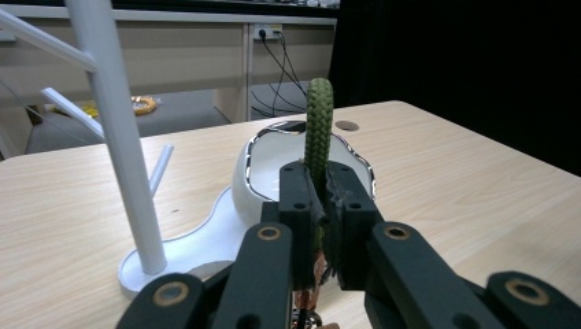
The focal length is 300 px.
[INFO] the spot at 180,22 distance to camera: 140.8 cm
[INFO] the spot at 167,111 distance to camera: 219.7 cm
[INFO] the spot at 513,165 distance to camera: 51.8 cm
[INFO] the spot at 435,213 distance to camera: 38.4 cm
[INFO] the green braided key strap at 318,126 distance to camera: 10.1 cm
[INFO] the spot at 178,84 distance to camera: 157.5 cm
